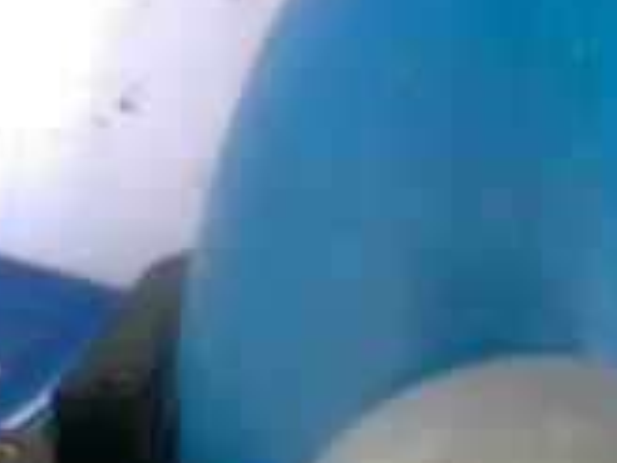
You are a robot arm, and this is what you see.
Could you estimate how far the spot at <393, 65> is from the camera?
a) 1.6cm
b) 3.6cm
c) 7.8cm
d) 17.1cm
c) 7.8cm
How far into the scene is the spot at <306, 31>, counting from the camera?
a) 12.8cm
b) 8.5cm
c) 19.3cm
b) 8.5cm
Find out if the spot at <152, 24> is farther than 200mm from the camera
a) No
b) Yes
b) Yes
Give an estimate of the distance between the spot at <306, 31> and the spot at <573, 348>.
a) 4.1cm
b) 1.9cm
a) 4.1cm
